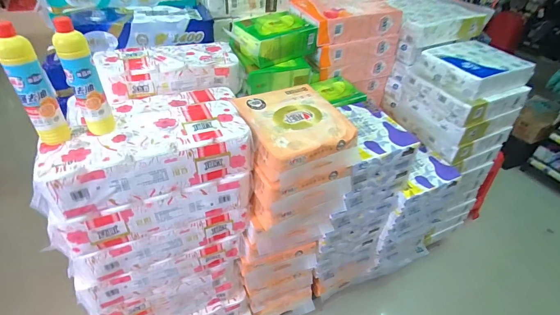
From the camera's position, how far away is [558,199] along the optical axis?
7.257 ft

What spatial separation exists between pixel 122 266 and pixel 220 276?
1.061ft

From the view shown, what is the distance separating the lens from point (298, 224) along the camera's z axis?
0.94 m

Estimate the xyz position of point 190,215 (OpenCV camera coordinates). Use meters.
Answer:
(-0.226, 0.146, 0.796)

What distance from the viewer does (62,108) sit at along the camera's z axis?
92.1 cm

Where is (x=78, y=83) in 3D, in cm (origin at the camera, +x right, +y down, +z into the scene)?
(-38.9, -14.4, 60.8)

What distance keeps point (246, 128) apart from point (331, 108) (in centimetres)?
27.7

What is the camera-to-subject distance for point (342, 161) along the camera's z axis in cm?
85.2

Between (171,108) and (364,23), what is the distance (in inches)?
30.27

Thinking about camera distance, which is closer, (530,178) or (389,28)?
(389,28)

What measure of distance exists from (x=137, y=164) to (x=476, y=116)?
43.22 inches

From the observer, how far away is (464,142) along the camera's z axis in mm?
1201

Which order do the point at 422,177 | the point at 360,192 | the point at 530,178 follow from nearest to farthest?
the point at 360,192
the point at 422,177
the point at 530,178

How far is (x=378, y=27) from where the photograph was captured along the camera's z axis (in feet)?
3.83

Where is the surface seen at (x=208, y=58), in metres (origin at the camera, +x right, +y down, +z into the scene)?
(-0.230, -0.318, 1.004)

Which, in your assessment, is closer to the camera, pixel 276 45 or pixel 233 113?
pixel 233 113

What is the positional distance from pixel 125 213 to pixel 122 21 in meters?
0.68

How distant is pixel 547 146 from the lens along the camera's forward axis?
2.16 metres

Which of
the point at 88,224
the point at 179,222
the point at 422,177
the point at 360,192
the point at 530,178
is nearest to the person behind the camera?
the point at 88,224

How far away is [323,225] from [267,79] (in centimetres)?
51.7

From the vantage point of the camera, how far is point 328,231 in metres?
1.01

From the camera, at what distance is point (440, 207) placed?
1202 mm

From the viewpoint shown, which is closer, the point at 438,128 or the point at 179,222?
the point at 179,222
